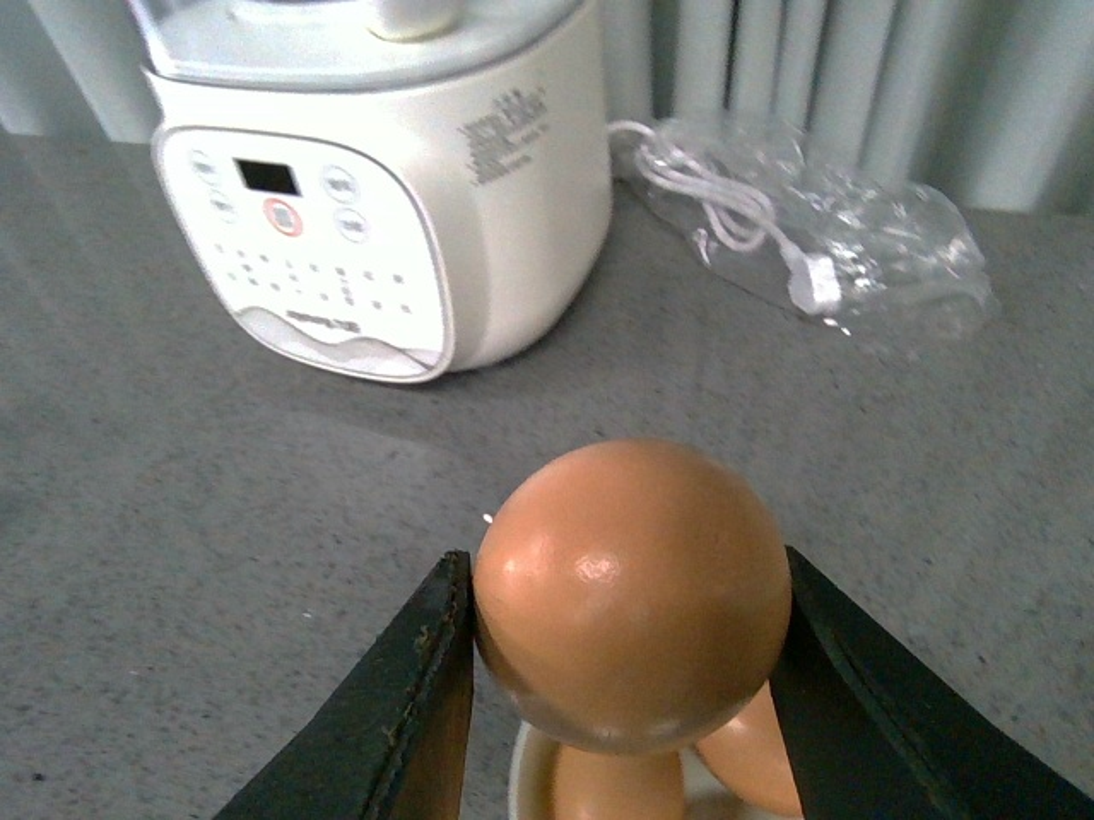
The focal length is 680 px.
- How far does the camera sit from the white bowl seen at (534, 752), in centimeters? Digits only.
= 20.5
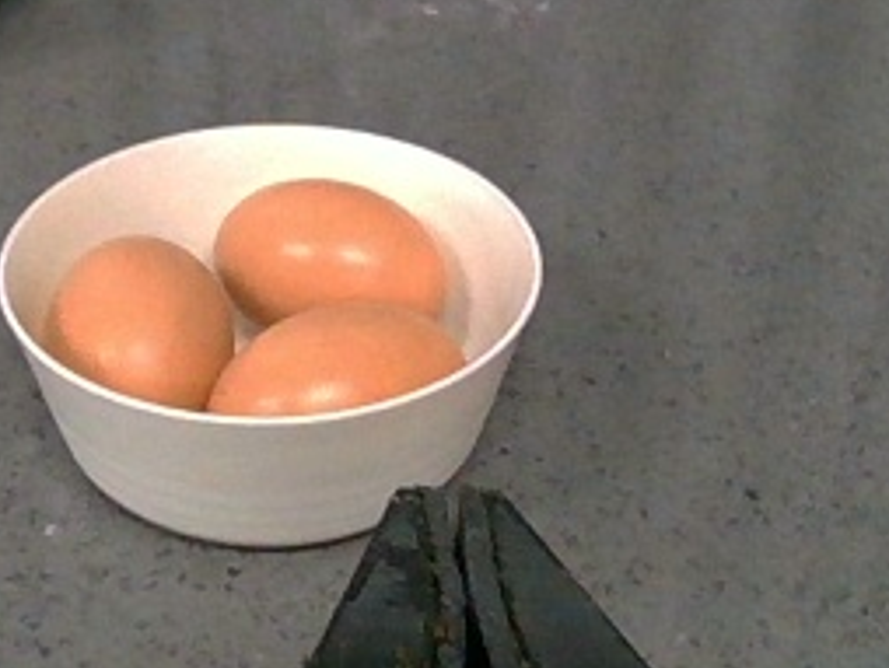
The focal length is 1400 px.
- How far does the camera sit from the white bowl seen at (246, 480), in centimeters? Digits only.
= 27.3
